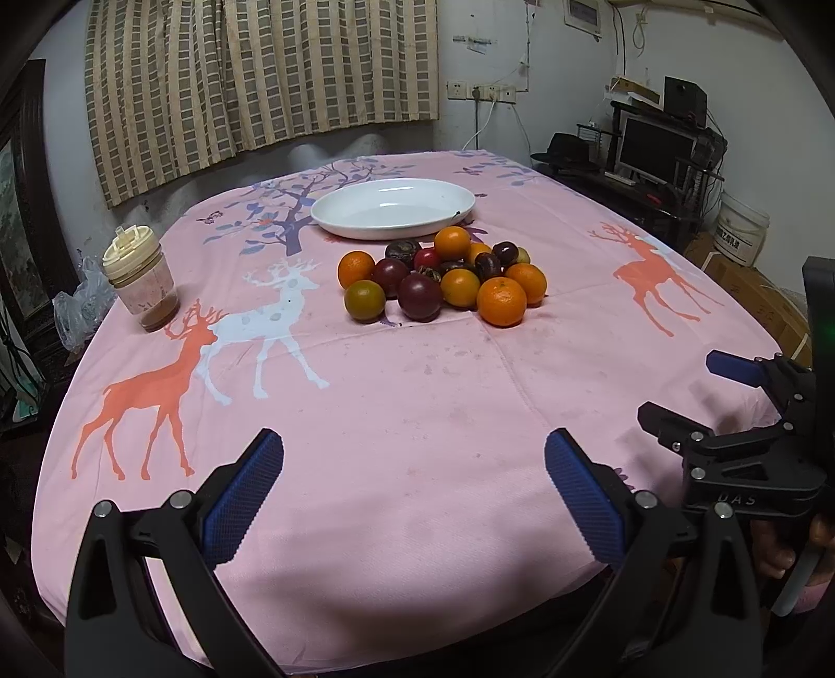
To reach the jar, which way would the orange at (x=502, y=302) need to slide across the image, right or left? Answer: Left
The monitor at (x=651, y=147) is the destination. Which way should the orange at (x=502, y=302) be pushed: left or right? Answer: Right
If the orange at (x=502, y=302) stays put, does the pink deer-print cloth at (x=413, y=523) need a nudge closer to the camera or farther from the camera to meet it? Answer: Farther
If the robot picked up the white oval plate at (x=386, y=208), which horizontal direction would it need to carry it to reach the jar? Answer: Left
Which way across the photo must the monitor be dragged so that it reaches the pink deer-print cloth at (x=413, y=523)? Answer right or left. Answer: Left
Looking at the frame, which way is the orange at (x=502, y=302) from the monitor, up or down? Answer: Down
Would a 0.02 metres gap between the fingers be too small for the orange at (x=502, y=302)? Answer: Yes
